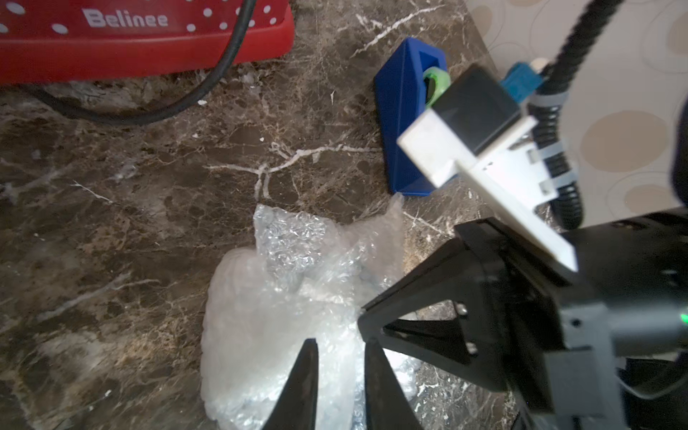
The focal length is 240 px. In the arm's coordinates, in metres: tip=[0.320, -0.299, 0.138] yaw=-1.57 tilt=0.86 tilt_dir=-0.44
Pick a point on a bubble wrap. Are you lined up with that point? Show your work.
Bubble wrap: pixel (290, 290)
Going straight down, the gripper lands at: (298, 330)
Gap right in the image ≈ -0.005 m
Gap up in the image ≈ 0.022 m
Image right, in the arm's axes = (cos(yaw), sin(yaw)) = (cos(-1.57), sin(-1.57)) = (0.001, -1.000)
Image up, in the arm's axes = (-sin(yaw), cos(yaw)) = (1.000, 0.001)
Move = gap right × image right + gap up × image up = -0.005 × (0.001, -1.000) + 0.022 × (1.000, 0.001) = (0.022, 0.005) m
Goal = tip + move = (0.320, -0.299) + (0.022, 0.005) = (0.342, -0.294) m
Distance to move = √(0.022² + 0.005²) = 0.023 m
Lined up (within 0.02 m)? 0.023 ≥ 0.02, so no
